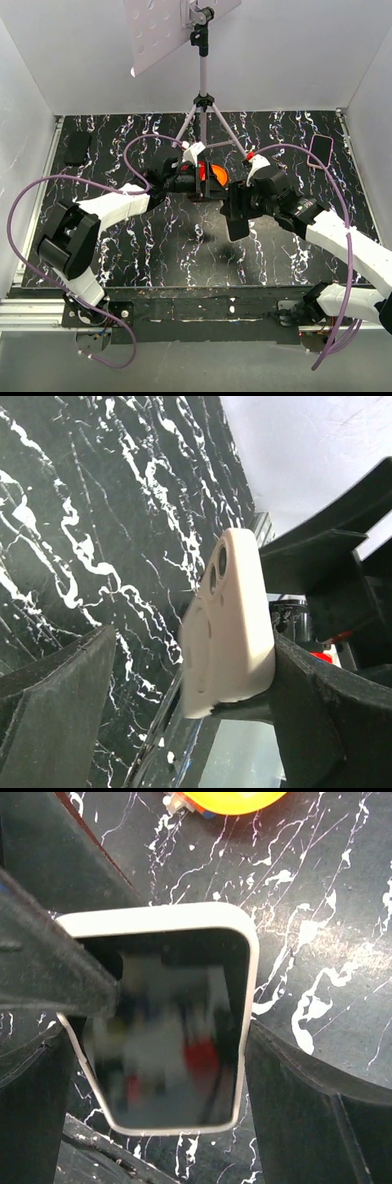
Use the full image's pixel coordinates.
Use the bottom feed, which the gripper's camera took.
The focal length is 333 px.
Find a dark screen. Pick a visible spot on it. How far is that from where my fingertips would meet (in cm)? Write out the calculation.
Where the fingertips would meet: at (161, 1028), depth ≈ 14.9 cm
Dark screen: at (164, 1032), depth ≈ 13.3 cm
Forward = object depth - fingertip depth = 13.3 - 14.9 = -1.6 cm
Right of the fingertips ≈ 0.1 cm
Down from the fingertips ≈ -0.1 cm
Straight-line distance = sqrt(forward^2 + right^2 + down^2) = sqrt((-1.6)^2 + 0.1^2 + (-0.1)^2) = 1.6 cm
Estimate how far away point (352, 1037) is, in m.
0.256
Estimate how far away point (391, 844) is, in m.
0.242
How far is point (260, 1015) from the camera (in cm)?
27.8
